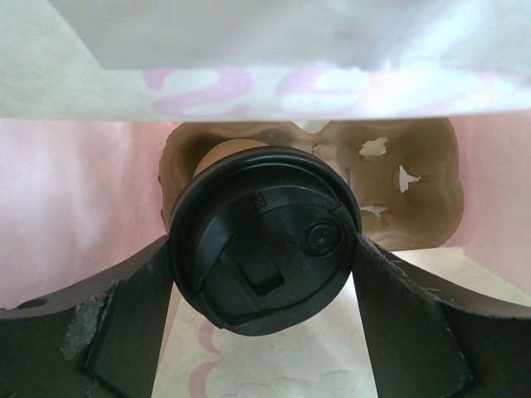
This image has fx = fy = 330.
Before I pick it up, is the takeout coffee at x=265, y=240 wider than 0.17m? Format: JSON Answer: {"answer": false}
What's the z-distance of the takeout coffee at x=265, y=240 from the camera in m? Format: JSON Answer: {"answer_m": 0.133}
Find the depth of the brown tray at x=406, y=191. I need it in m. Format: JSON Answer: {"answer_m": 0.276}
